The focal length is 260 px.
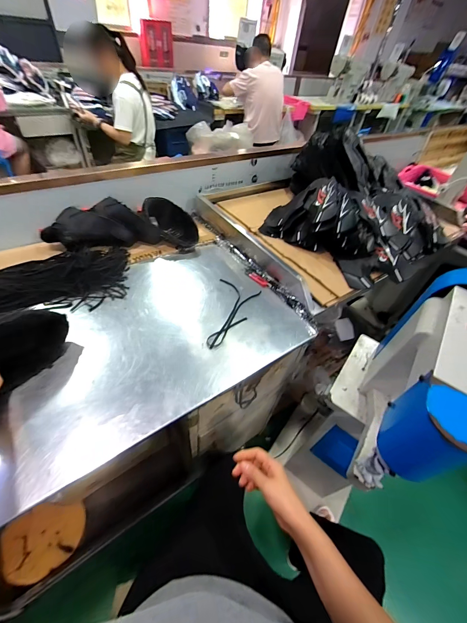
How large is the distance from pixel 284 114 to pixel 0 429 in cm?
280.4

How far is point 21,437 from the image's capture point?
17.69 inches

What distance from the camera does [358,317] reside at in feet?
4.69

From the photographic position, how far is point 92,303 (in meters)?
0.66

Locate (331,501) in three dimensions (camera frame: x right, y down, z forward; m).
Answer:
(0.386, 0.748, 1.041)

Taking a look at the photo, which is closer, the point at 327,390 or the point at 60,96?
the point at 327,390

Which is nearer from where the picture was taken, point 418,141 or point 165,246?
point 165,246

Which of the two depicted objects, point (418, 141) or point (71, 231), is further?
point (418, 141)

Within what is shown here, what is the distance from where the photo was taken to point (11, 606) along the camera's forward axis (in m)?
0.75

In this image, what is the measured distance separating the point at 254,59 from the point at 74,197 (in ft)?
6.59

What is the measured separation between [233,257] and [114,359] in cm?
47.5

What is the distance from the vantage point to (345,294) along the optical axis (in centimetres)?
72.5

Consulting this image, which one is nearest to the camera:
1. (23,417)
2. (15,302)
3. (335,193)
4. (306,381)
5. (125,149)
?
(23,417)

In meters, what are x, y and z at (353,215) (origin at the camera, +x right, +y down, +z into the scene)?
(0.348, -0.278, 0.769)

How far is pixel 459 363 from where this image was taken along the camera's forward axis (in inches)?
17.80

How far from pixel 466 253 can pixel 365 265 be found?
0.58 meters

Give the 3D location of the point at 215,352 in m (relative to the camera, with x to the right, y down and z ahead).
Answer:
(-0.041, 0.095, 0.614)

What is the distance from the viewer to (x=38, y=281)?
2.092 ft

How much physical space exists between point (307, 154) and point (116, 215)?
2.467 ft

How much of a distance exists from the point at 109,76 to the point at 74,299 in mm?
1696

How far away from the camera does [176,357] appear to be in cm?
59.0

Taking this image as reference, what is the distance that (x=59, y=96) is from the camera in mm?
1768

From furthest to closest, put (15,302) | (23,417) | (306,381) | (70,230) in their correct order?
(306,381), (70,230), (15,302), (23,417)
